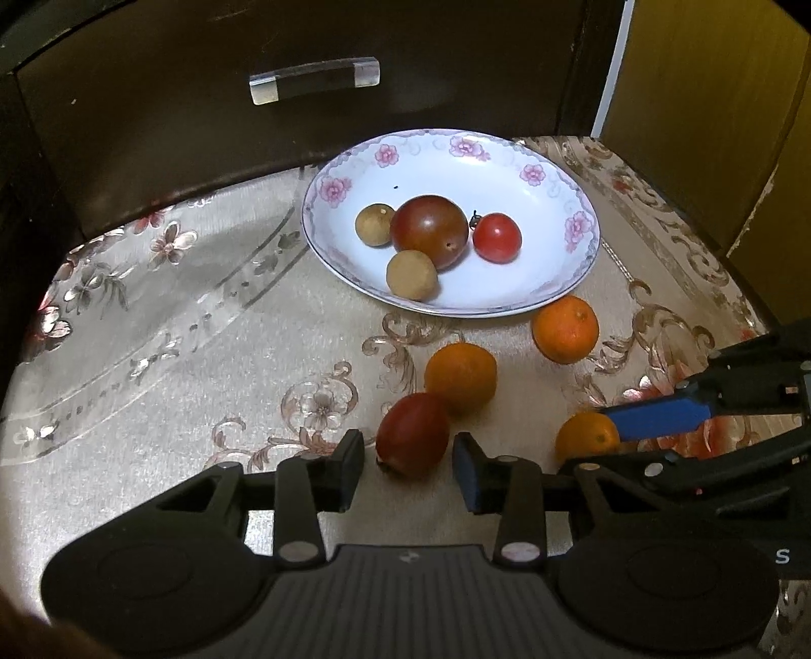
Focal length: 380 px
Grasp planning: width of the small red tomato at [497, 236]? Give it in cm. I'd say 2.9 centimetres.
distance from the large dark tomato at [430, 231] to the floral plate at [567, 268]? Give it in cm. Roughly 8.0 centimetres.
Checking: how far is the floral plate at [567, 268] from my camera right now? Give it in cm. The depth is 19.5 centimetres.
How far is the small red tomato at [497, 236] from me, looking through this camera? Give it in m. It's roughly 0.203 metres from the lens.
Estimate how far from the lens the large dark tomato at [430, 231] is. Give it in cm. It's about 18.7 centimetres away.
